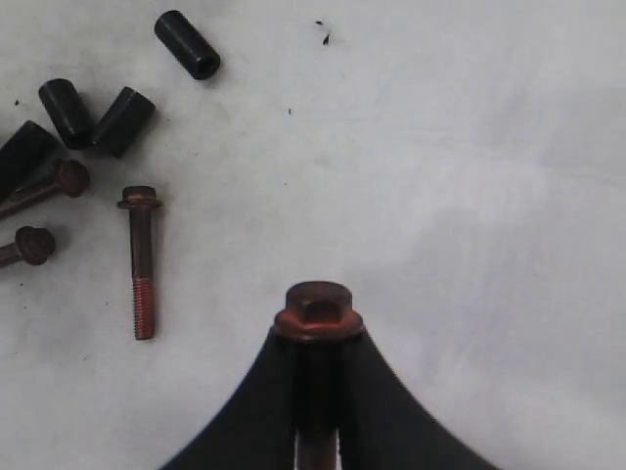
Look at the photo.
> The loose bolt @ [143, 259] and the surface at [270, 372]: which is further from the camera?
loose bolt @ [143, 259]
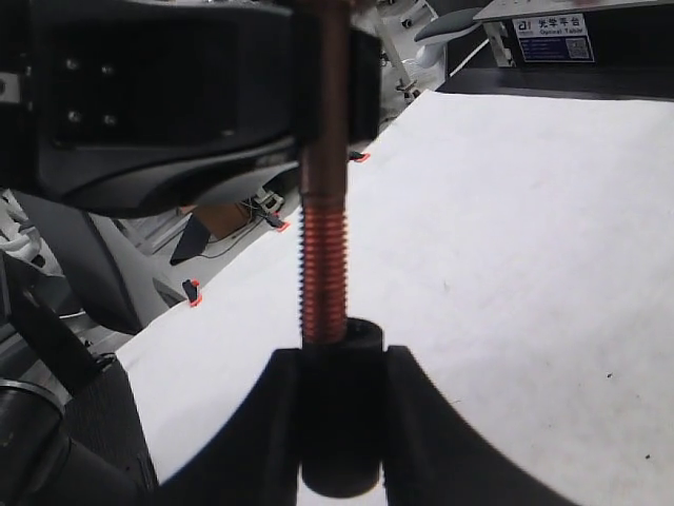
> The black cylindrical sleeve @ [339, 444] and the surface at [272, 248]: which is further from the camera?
surface at [272, 248]
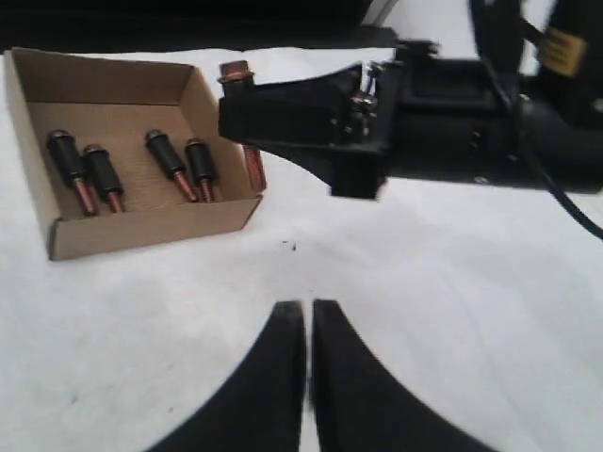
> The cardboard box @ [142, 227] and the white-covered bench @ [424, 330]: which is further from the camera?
white-covered bench
